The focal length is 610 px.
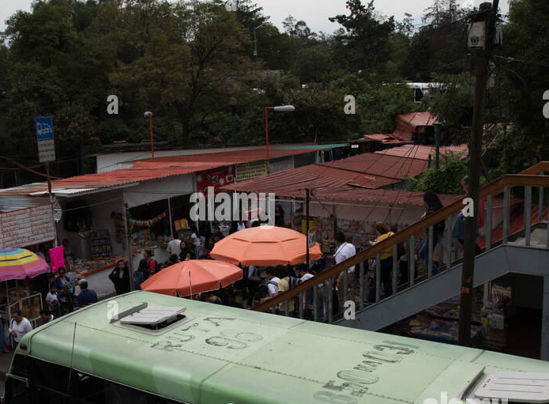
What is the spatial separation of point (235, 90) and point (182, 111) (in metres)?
3.53

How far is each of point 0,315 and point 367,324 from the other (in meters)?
8.68

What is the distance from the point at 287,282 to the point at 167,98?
22274 mm

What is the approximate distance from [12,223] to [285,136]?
25520 mm

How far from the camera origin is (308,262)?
45.8 ft

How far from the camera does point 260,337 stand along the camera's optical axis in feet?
20.7

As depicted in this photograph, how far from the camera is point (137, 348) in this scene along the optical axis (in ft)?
20.2

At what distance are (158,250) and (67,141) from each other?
16.8 metres

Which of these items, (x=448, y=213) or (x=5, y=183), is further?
(x=5, y=183)

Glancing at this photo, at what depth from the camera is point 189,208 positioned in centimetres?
2177

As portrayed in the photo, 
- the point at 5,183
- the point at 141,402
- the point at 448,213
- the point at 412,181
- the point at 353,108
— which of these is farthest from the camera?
the point at 353,108

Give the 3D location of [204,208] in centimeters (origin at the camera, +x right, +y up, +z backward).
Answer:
(-246, -23, -2107)

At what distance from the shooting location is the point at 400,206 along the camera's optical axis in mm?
15241

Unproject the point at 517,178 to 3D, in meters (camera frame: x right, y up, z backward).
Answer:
(3.25, 0.30, -8.51)

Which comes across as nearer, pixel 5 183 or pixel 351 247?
pixel 351 247

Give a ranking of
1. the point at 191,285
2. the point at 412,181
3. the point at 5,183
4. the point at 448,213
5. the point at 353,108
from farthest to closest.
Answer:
the point at 353,108
the point at 5,183
the point at 412,181
the point at 191,285
the point at 448,213

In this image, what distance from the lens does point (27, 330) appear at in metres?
11.8

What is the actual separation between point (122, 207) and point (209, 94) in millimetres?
20663

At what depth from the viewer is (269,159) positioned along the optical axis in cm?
2539

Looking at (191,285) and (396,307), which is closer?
(396,307)

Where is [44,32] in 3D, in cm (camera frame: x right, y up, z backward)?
(-1396, 1022, -3686)

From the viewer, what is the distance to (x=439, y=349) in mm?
5852

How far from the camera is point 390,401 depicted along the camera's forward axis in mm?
4801
